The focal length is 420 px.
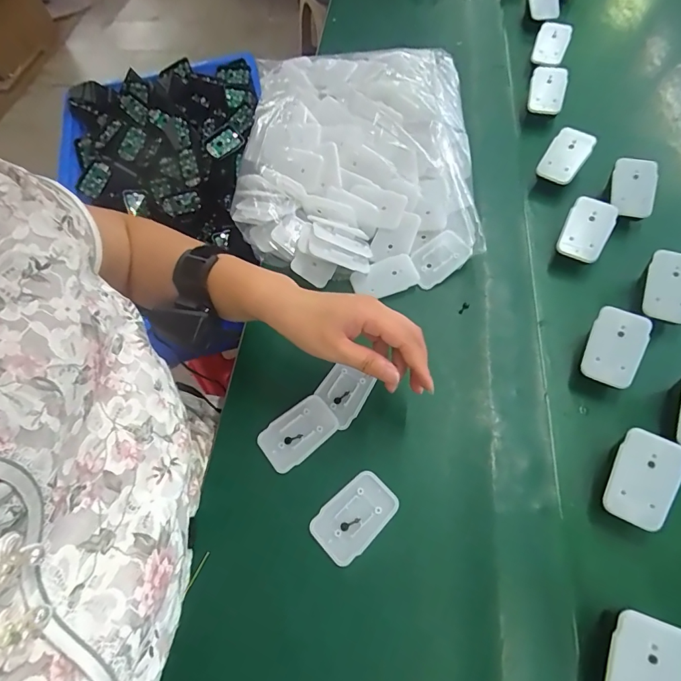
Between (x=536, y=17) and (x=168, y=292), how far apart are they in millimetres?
707

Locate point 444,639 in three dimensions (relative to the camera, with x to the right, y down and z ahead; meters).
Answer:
(0.077, 0.222, 0.314)

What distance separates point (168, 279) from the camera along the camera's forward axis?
373 mm

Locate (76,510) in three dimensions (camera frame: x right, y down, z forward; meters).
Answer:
(-0.130, 0.083, 0.208)

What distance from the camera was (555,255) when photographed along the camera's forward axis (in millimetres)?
466

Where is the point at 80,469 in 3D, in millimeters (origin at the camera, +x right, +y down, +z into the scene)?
(-132, 65, 214)

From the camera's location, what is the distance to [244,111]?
29.91 inches

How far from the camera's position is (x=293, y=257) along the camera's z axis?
46.4cm

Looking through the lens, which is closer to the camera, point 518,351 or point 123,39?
point 518,351

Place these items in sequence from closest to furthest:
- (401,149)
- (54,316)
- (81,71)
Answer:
(54,316) → (401,149) → (81,71)

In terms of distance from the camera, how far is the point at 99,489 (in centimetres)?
21.9

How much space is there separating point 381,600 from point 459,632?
0.061 meters

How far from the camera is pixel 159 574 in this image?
0.218m

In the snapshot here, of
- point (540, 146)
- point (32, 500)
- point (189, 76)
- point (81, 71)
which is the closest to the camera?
point (32, 500)

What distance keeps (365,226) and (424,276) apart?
0.290ft

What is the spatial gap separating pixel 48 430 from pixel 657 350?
0.496 m

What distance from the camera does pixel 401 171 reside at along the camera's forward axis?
1.547 ft

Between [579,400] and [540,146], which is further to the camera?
[540,146]

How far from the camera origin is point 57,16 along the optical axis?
1781 mm

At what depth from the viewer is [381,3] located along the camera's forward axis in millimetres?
809

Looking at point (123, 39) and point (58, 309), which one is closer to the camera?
point (58, 309)

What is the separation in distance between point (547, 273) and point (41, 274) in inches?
18.20
